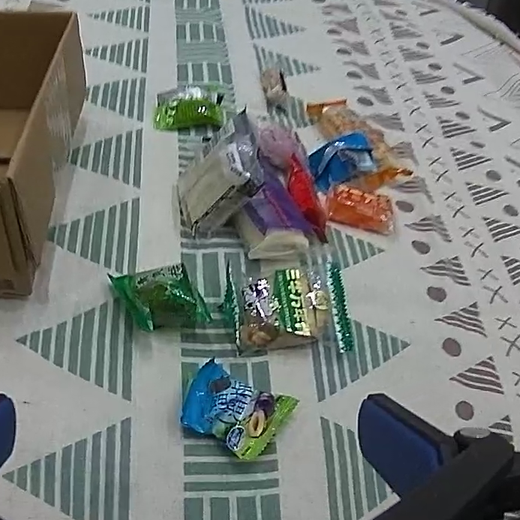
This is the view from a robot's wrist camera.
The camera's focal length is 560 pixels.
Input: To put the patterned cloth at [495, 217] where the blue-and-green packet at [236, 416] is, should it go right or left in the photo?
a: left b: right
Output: a
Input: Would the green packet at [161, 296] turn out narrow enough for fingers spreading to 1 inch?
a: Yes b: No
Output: b
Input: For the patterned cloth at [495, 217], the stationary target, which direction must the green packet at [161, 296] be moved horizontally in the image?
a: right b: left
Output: a
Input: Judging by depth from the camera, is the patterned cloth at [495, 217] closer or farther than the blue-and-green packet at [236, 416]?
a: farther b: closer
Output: a
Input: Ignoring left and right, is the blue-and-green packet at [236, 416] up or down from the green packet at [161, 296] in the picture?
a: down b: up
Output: a
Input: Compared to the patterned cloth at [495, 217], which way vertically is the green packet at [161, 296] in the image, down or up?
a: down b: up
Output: a
